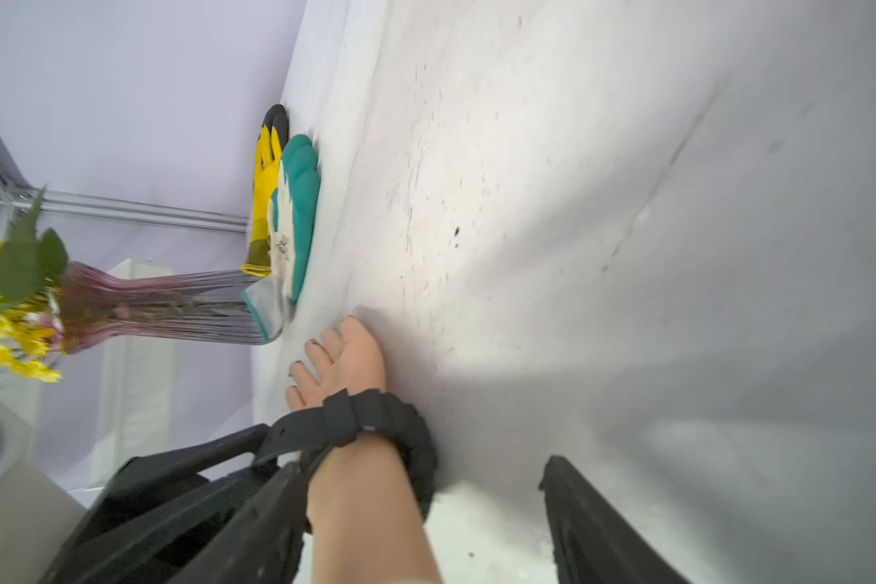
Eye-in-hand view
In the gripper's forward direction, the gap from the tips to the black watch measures 4.2 centimetres.
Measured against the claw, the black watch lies left.
